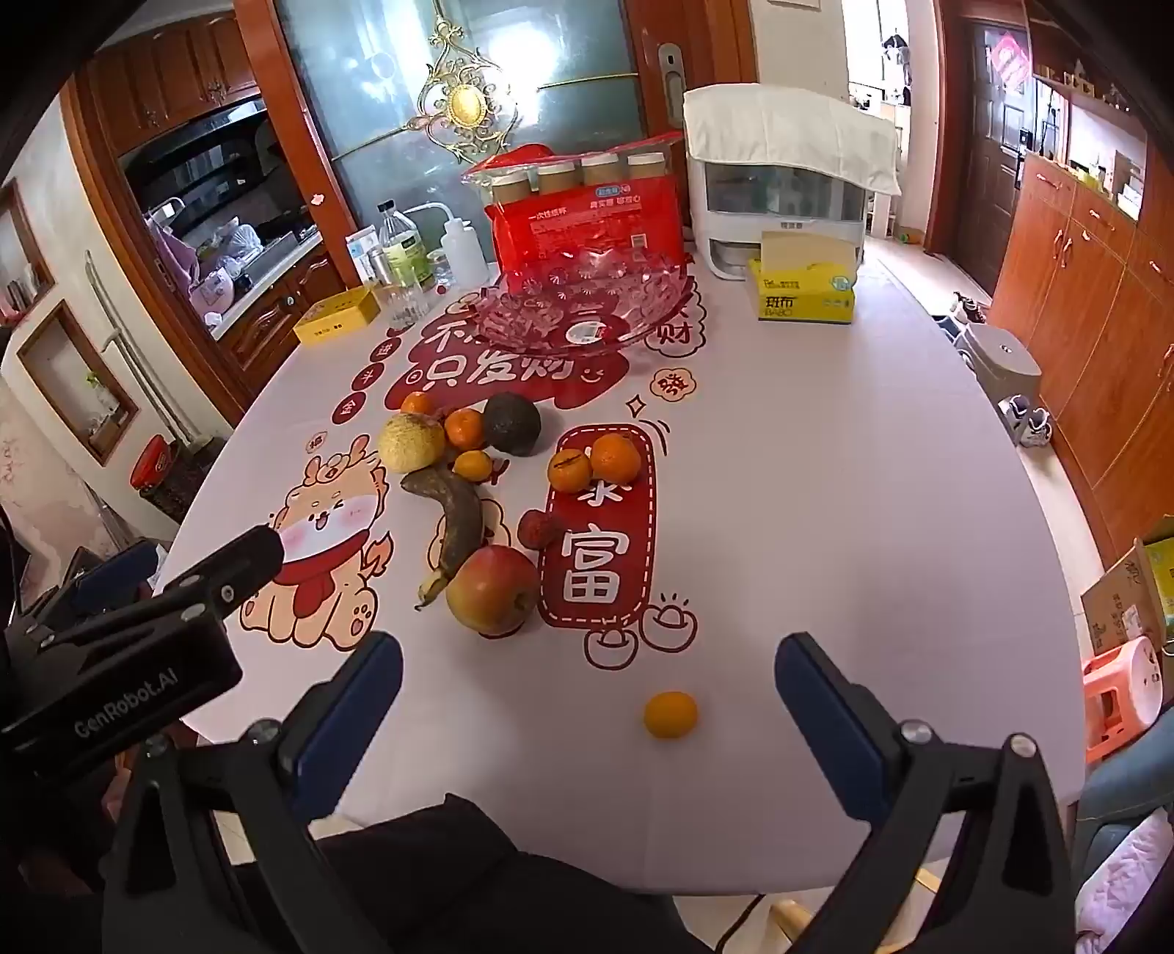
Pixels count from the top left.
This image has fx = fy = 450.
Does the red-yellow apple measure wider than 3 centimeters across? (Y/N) Y
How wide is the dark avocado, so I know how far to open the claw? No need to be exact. The dark avocado: about 6 centimeters.
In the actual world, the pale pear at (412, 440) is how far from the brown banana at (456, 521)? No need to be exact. The distance is about 10 centimeters.
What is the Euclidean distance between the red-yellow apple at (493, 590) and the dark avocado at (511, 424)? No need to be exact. Best guess: 17 centimeters.
